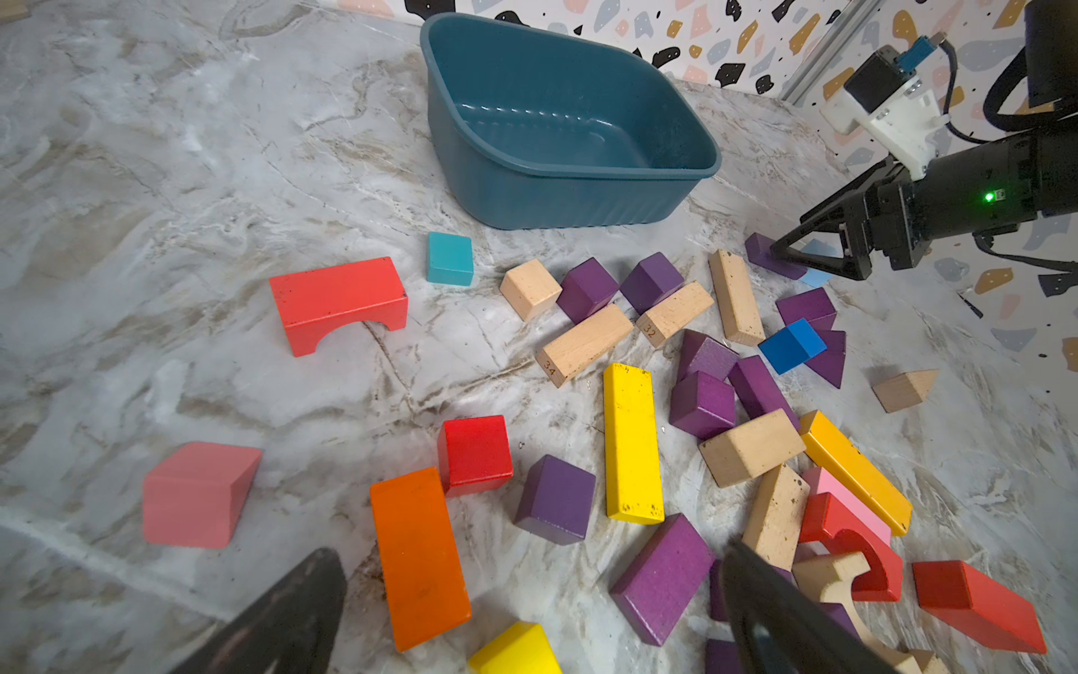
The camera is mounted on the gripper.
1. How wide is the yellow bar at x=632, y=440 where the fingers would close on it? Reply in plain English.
Best guess: 3.2 cm.
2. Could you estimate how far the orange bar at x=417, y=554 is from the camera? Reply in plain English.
I'd say 15.2 cm.
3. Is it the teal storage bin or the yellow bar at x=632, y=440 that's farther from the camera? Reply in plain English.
The teal storage bin, it's more distant.
